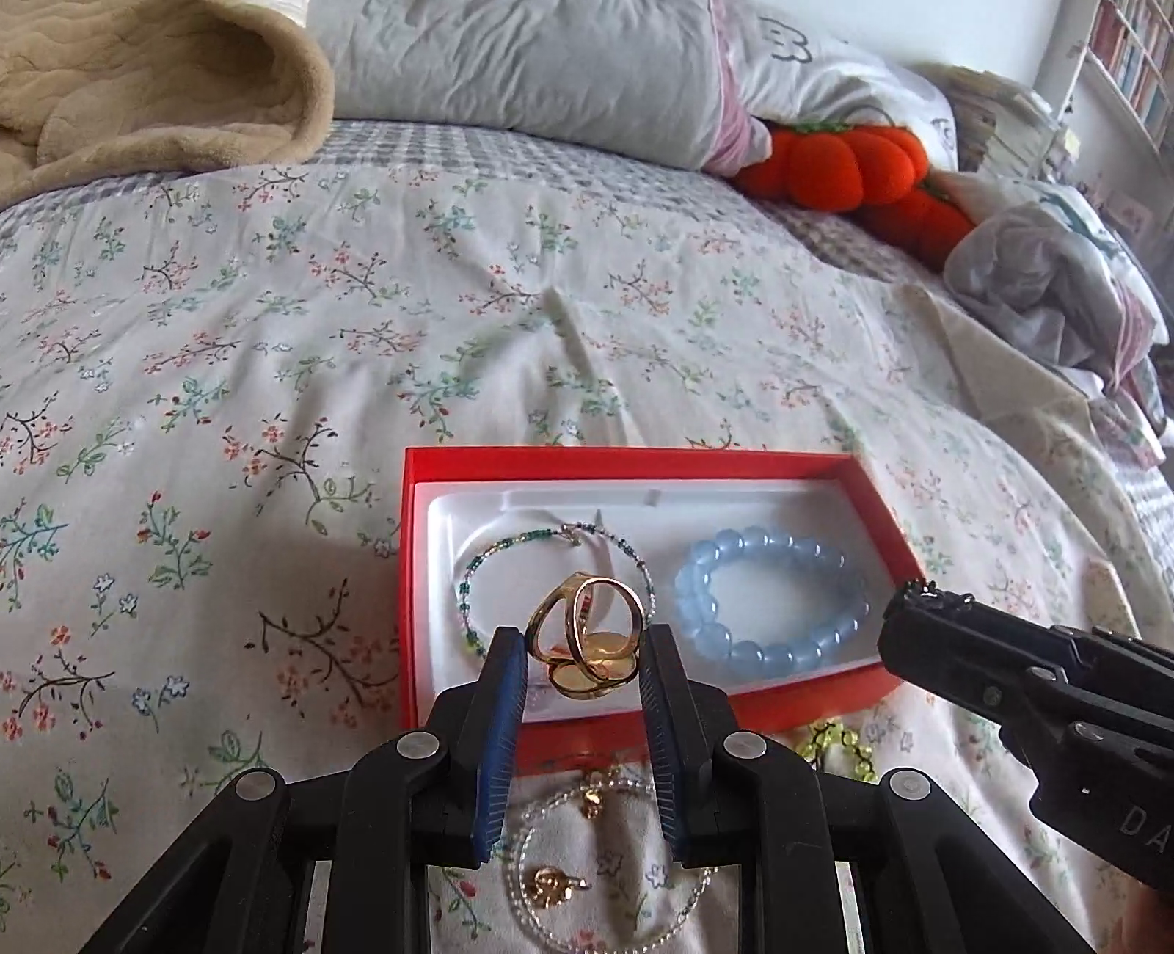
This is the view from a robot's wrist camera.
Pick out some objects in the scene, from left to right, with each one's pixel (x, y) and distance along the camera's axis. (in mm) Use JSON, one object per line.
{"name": "gold earring", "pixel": [548, 887], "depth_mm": 135}
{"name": "red box", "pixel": [592, 741], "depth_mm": 135}
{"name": "gold earring", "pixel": [592, 805], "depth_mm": 157}
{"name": "white pillow", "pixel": [650, 80], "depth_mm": 534}
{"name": "blue bead bracelet", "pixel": [697, 611], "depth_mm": 166}
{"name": "white pillow", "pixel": [788, 71], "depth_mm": 633}
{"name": "orange plush pumpkin", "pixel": [826, 167], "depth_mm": 647}
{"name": "orange plush pumpkin", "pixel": [924, 224], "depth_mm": 671}

